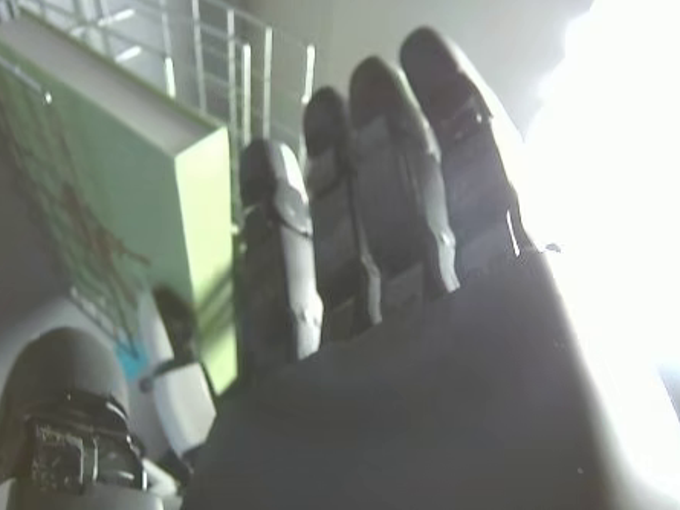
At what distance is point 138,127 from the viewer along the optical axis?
191 millimetres

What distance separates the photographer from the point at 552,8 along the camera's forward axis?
1.117 feet

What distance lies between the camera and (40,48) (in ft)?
0.717

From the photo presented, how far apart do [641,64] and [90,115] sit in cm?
35.7

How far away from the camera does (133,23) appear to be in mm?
333

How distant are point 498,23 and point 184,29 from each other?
0.234m

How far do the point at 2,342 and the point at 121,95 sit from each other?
0.950ft

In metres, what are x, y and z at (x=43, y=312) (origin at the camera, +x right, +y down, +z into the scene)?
(-0.245, 0.047, 0.409)

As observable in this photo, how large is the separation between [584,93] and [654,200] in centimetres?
12.3

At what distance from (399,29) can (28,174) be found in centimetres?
28.8

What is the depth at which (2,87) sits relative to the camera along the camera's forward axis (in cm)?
25.4

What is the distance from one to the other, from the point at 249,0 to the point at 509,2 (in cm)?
21.6

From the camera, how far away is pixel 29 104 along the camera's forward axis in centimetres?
24.2

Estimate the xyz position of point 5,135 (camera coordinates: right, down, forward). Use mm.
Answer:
(-206, -74, 300)

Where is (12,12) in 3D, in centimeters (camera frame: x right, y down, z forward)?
(-18.2, -13.5, 26.8)

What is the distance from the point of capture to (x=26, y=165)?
30.4 centimetres

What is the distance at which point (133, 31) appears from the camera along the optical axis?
33.6 cm

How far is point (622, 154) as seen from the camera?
1.316 feet
